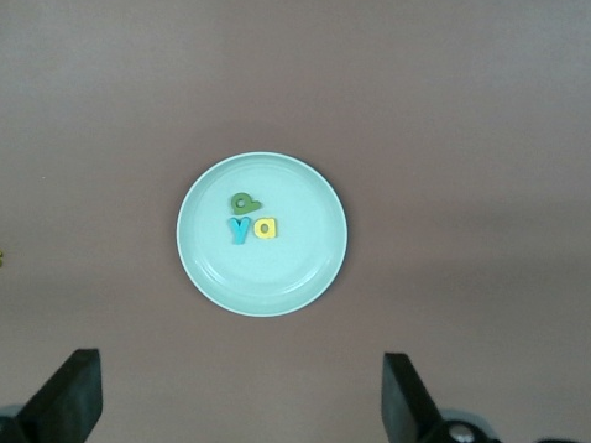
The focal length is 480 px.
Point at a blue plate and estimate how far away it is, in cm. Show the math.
Position in the image: (262, 218)
Edges: (177, 234), (346, 234)
Span in pixels = 346 − 177 = 169 px
True span ≈ 19.8 cm
Depth = focal length × true span ÷ span in pixels = 480 × 19.8 ÷ 169 = 56.2 cm
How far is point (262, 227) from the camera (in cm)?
57.4
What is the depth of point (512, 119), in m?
0.55
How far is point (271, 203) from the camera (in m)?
0.57
